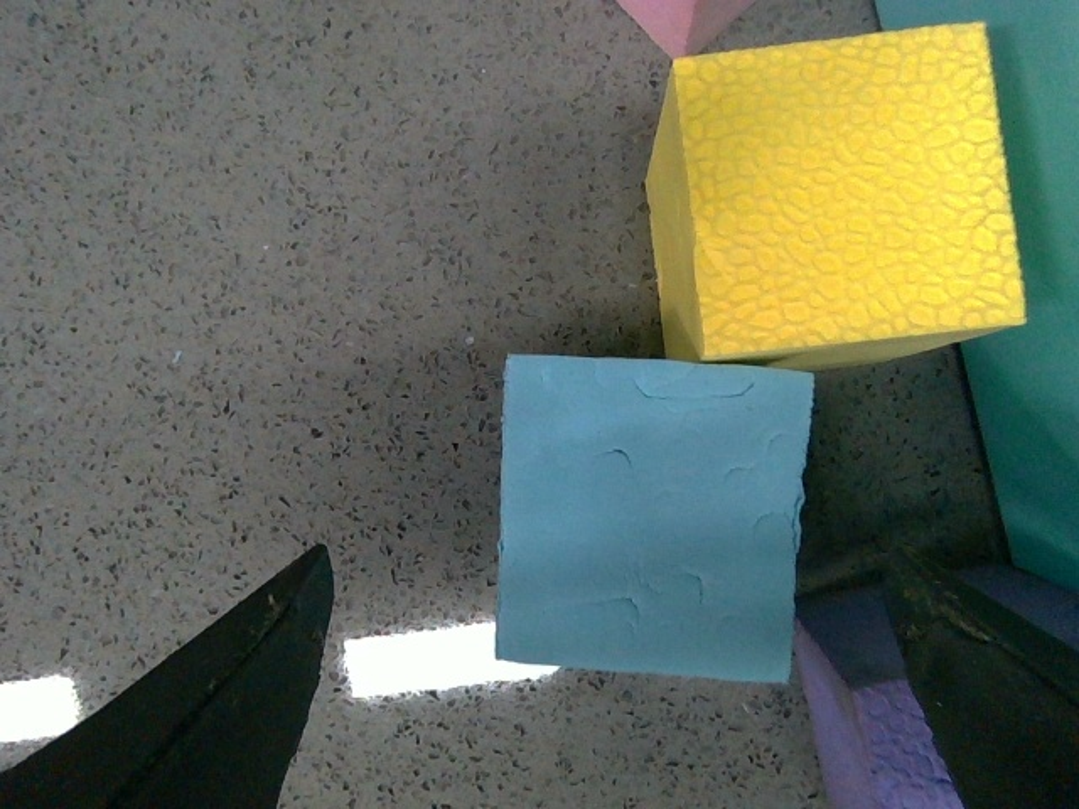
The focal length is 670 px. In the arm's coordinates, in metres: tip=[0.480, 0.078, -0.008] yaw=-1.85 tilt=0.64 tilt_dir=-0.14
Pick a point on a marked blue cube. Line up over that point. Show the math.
Marked blue cube: pixel (653, 471)
Going straight down, the gripper lands at: (594, 554)
Offset right in the image ~ 0.009 m
Offset up in the image ~ 0.014 m
Image right, in the arm's axes = (cos(yaw), sin(yaw)) = (cos(-1.85), sin(-1.85)) = (-0.276, -0.961)
Image up, in the arm's axes = (-sin(yaw), cos(yaw)) = (0.961, -0.276)
Move = offset right * image right + offset up * image up = 0.009 * (-0.276, -0.961) + 0.014 * (0.961, -0.276) = (0.011, -0.013) m
Target = tip + move = (0.480, 0.078) + (0.011, -0.013) = (0.491, 0.065) m
Distance to move = sqrt(0.011**2 + (-0.013)**2) = 0.017 m
Lined up already (within 0.02 m)? 0.017 < 0.02, so yes
